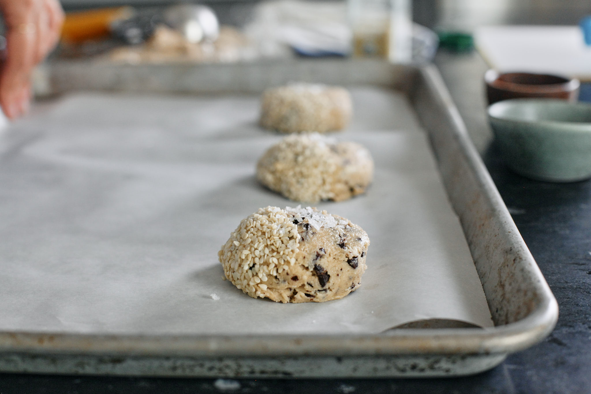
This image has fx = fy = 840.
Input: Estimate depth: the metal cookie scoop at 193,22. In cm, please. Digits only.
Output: 79.7
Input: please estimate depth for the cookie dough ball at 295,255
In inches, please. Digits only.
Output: 16.3
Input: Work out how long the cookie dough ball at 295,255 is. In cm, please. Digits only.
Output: 7.3
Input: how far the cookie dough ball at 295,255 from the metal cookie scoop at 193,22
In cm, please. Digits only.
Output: 43.9
